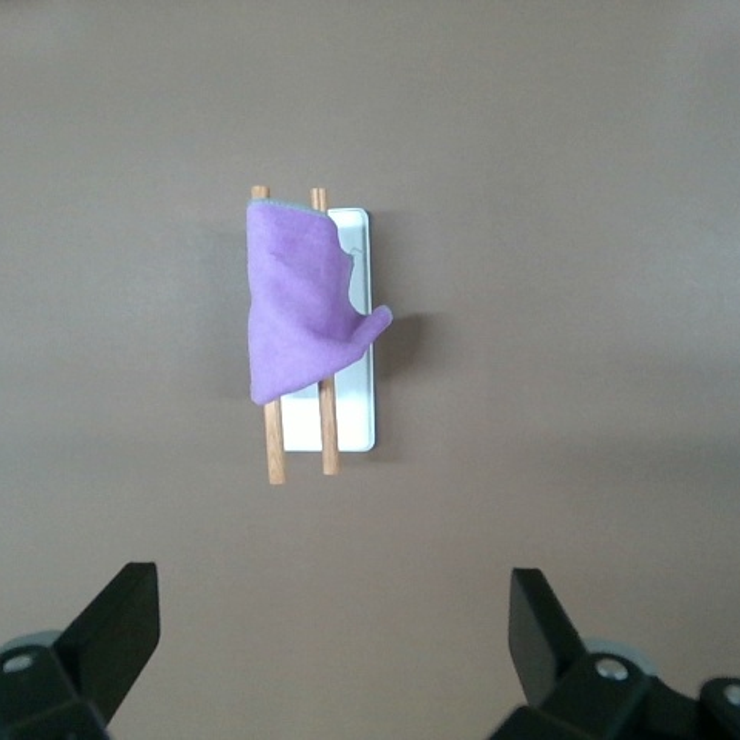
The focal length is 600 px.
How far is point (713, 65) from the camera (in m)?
0.531
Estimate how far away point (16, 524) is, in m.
0.675
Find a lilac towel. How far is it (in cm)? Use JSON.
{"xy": [309, 332], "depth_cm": 45.5}
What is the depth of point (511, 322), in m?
0.578
